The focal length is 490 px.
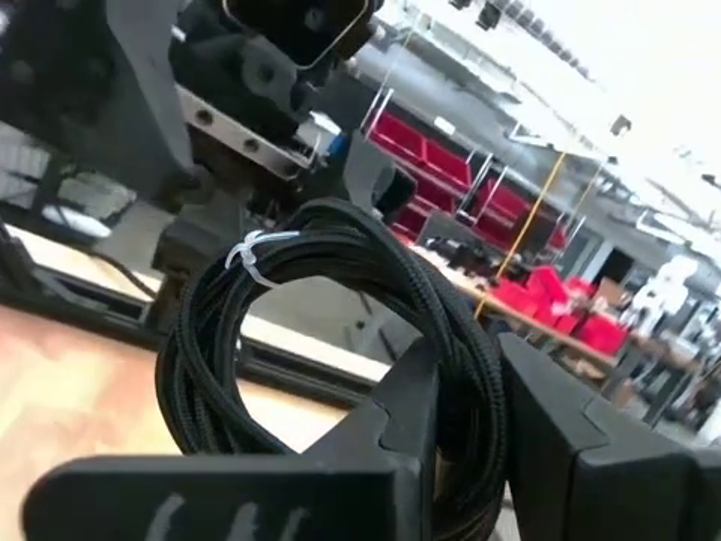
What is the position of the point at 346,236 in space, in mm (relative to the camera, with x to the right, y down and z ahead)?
(-3, -8, 109)

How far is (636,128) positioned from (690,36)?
1049mm

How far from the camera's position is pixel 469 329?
0.10 meters

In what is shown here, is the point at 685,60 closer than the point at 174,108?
No

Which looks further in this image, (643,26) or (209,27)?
(643,26)

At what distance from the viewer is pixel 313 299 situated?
10.523ft

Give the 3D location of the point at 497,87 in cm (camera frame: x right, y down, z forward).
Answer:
(113.4, -150.0, 387.8)

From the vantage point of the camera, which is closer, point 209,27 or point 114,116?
point 114,116

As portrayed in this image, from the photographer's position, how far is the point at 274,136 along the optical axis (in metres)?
0.22

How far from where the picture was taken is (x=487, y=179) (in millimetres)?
3974

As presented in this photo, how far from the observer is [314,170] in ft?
0.71

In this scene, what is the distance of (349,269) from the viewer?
0.11 metres

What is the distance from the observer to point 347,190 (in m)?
0.20

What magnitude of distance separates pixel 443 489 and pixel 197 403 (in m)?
0.06

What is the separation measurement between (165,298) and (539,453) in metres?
0.53

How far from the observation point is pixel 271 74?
0.21 meters

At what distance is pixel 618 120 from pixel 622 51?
0.66 meters

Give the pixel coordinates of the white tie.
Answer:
(248, 253)
